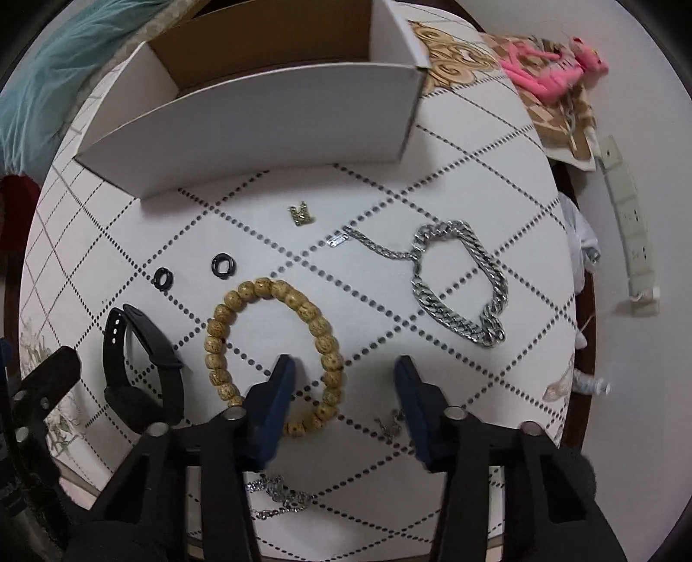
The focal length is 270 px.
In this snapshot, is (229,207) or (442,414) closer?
(442,414)

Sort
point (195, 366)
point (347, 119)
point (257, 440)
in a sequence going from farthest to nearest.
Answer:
1. point (195, 366)
2. point (347, 119)
3. point (257, 440)

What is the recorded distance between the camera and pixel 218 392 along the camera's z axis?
4.77 inches

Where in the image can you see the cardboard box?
(268, 117)

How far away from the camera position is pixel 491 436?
6.7 cm

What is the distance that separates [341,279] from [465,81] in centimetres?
19.4

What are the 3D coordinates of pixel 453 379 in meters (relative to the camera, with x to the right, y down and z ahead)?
(0.056, 0.044, 0.124)

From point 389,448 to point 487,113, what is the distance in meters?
0.23

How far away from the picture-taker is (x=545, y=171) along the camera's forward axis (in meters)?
0.14

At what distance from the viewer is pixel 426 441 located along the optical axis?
69 mm

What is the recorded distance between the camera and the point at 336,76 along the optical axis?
7.4 centimetres

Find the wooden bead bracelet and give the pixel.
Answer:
(273, 352)

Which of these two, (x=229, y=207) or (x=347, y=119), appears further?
(x=229, y=207)

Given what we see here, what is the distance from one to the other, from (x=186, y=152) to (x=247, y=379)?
0.402 feet

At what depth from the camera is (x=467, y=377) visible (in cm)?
12.4

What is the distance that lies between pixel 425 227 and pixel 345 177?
5.1 cm

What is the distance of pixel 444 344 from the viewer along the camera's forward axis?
127 mm

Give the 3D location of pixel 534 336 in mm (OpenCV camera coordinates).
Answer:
(111, 25, 125)

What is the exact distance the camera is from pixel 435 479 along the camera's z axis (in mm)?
117
